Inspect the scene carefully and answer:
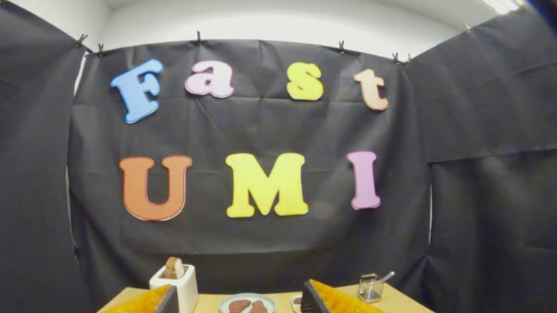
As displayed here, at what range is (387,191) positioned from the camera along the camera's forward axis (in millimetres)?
1152

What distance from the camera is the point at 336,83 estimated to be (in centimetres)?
124.7

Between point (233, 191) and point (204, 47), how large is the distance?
33.49 inches

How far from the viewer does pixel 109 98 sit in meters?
0.976

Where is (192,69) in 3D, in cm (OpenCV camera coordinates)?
(-39.0, -49.9, 110.0)

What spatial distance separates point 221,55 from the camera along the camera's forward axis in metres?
1.153

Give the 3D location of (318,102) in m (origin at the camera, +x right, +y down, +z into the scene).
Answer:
(0.198, -0.301, 1.191)

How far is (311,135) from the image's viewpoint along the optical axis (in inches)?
45.07

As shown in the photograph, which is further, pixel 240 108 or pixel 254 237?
pixel 240 108

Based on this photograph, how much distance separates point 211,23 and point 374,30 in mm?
1081

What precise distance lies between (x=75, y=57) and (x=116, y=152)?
0.671 meters

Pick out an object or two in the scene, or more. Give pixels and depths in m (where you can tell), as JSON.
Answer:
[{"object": "small clear glass container", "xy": [369, 287]}, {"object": "white toaster", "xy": [187, 293], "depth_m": 0.618}, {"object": "pale green round plate", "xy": [247, 308], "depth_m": 0.677}]

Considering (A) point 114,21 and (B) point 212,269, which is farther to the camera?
(A) point 114,21

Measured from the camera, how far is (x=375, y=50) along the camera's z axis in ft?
4.609

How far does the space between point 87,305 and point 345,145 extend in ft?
4.846

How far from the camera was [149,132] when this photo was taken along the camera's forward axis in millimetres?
983

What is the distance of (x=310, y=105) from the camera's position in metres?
1.178
